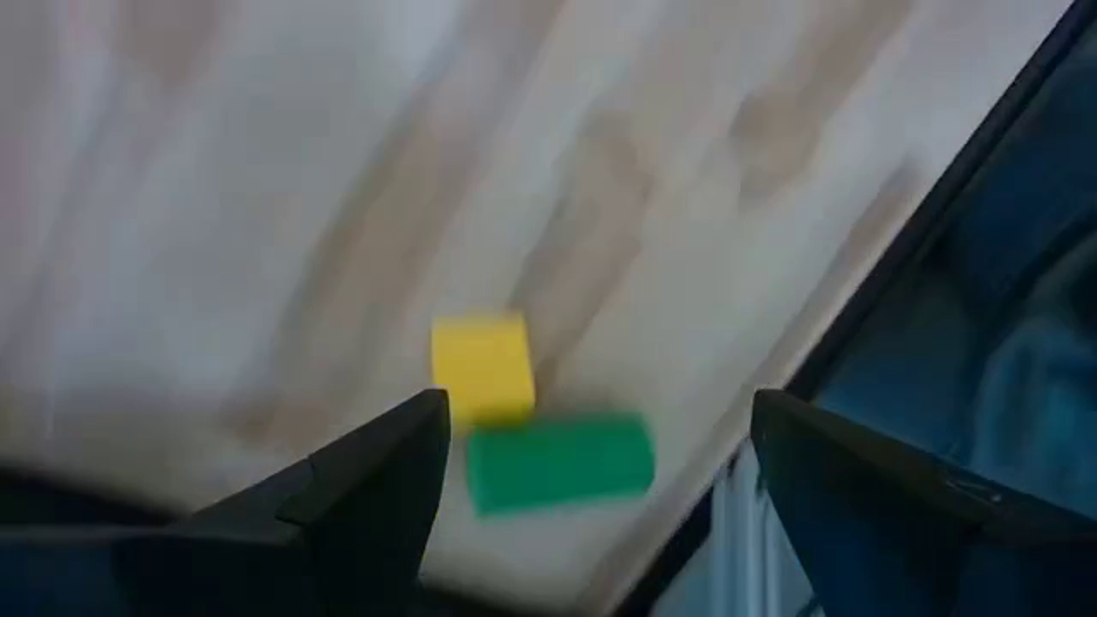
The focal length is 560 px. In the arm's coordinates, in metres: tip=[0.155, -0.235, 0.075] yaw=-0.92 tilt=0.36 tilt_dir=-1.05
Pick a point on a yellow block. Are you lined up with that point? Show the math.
Yellow block: at (484, 367)
Going straight down, the gripper lands at: (496, 282)
Offset right in the picture: about -0.009 m
Offset up in the picture: about -0.023 m
Picture right, in the arm's axes = (cos(yaw), sin(yaw)) = (cos(-0.92), sin(-0.92)) = (0.606, -0.796)
Picture up, in the arm's axes = (-sin(yaw), cos(yaw)) = (0.796, 0.606)
Move = offset right * picture right + offset up * picture up = -0.009 * (0.606, -0.796) + (-0.023) * (0.796, 0.606) = (-0.024, -0.007) m
New position = tip + move = (0.155, -0.235) + (-0.024, -0.007) = (0.131, -0.242) m
Distance to move = sqrt((-0.024)^2 + (-0.007)^2) = 0.025 m
Lined up (within 0.02 m)? 0.025 >= 0.02, so no
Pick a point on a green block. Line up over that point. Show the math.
Green block: at (559, 458)
Going straight down, the gripper lands at: (496, 282)
Offset right in the picture: about 0.011 m
Offset up in the picture: about -0.052 m
Picture right, in the arm's axes = (cos(yaw), sin(yaw)) = (cos(-0.92), sin(-0.92)) = (0.606, -0.796)
Picture up, in the arm's axes = (-sin(yaw), cos(yaw)) = (0.796, 0.606)
Move = offset right * picture right + offset up * picture up = 0.011 * (0.606, -0.796) + (-0.052) * (0.796, 0.606) = (-0.035, -0.040) m
New position = tip + move = (0.155, -0.235) + (-0.035, -0.040) = (0.120, -0.275) m
Distance to move = sqrt((-0.035)^2 + (-0.040)^2) = 0.053 m
Lined up to begin with (within 0.02 m)? 0.053 >= 0.02, so no
